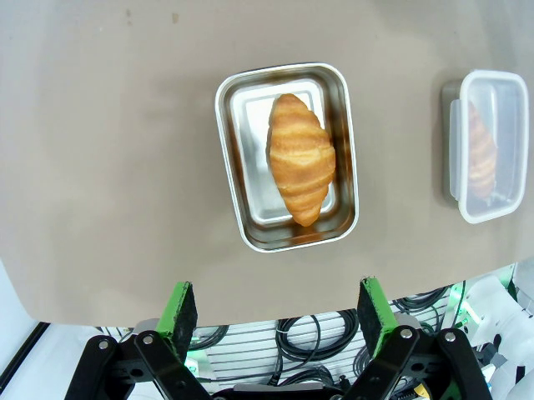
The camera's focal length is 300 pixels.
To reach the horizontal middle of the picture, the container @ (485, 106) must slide left.
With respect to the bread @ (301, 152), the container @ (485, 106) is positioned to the right in the frame.
